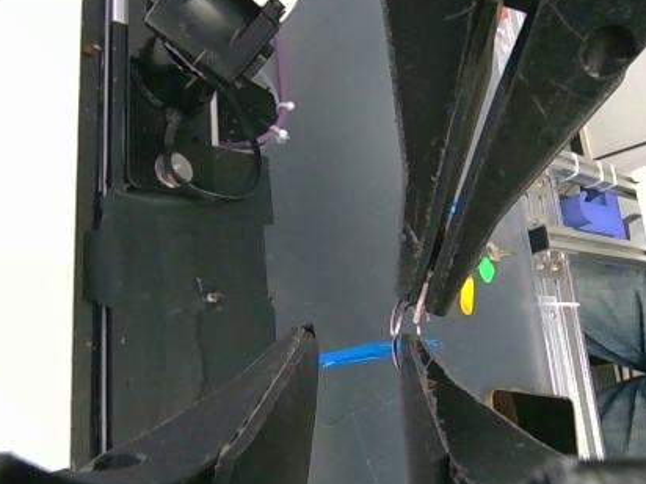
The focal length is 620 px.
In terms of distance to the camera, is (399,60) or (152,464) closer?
(152,464)

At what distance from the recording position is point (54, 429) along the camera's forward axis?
0.41 m

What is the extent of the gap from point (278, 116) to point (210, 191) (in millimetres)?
121

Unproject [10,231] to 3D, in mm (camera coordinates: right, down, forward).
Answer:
(-209, -7, 431)

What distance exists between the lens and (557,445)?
66.7 cm

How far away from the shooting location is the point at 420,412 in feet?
0.30

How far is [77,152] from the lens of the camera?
0.47m

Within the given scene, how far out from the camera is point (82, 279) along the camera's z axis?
17.72 inches

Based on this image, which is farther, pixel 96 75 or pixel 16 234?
pixel 96 75

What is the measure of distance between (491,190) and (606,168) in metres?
0.85

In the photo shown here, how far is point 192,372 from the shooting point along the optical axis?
0.47 metres

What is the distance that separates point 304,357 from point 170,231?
0.39 meters

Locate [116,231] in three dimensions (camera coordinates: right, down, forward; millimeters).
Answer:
(-152, -8, 473)

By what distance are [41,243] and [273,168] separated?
212mm

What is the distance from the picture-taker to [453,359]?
0.63 meters

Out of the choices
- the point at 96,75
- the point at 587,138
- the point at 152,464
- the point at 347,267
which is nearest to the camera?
the point at 152,464

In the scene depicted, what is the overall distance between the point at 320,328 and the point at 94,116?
251 mm

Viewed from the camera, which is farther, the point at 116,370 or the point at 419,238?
the point at 116,370

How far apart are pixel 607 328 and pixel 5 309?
0.91 metres

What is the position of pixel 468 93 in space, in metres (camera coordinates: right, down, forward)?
(0.027, -0.028, 0.114)

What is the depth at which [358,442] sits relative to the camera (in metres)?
0.54

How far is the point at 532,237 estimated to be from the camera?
76.0 cm

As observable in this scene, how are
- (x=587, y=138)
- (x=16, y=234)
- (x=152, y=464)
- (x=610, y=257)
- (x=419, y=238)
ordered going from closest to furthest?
(x=152, y=464) < (x=419, y=238) < (x=16, y=234) < (x=610, y=257) < (x=587, y=138)
